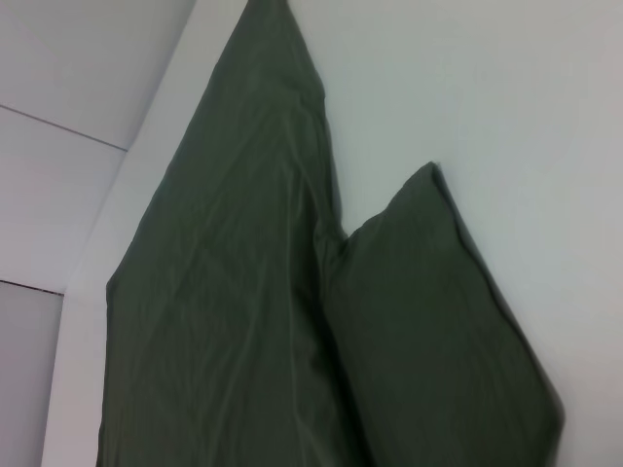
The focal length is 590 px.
What depth does the camera see the spot at pixel <126, 65> at (centimetres)?
=> 100.4
What depth does the camera see the shirt seen at <225, 311> at (centimetres)?
=> 47.7
What depth does the camera see the spot at pixel <352, 431> at (centimetres)?
=> 28.7
What depth does the camera see the spot at pixel <115, 425> at (centimetres)?
=> 66.2
What depth does the camera see the spot at pixel <28, 423> at (centimetres)?
=> 106.8
What depth does the camera see the spot at pixel <197, 52> at (centimetres)?
=> 84.4
How far back from the lens is the spot at pixel <65, 267> (centimetres)?
=> 124.5
Checking: how far is the shirt seen at <225, 311> from the spot at pixel <509, 143> (centimetres)?
=> 28.9
